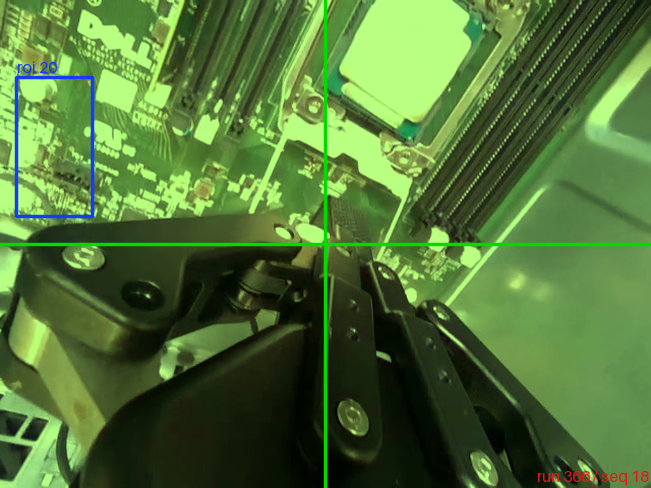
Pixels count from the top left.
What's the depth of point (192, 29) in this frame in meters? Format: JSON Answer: {"result_m": 0.145}
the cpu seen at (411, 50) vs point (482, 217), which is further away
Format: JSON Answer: {"result": "point (482, 217)"}
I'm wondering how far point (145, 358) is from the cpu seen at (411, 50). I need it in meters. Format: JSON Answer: {"result_m": 0.144}
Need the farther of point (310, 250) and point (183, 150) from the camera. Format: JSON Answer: {"result": "point (183, 150)"}
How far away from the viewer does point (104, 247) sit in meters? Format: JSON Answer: {"result_m": 0.072}
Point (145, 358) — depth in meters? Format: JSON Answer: {"result_m": 0.069}
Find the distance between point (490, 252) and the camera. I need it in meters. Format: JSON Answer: {"result_m": 0.208}
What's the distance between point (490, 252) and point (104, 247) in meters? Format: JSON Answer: {"result_m": 0.185}
